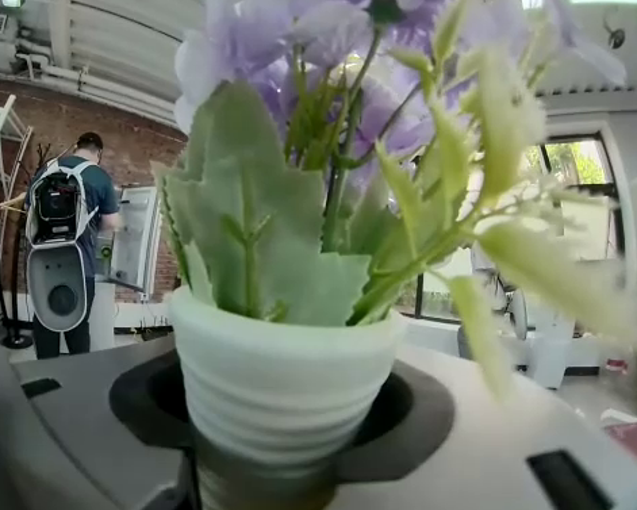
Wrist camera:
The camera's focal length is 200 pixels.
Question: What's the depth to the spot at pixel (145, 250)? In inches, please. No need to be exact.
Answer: I'd say 43 in.

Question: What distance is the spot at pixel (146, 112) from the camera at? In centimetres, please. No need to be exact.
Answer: Approximately 143 cm.

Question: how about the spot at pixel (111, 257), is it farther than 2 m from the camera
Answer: nope

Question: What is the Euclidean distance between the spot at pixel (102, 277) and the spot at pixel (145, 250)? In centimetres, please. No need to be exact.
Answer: About 59 cm.

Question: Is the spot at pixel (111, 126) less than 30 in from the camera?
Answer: nope

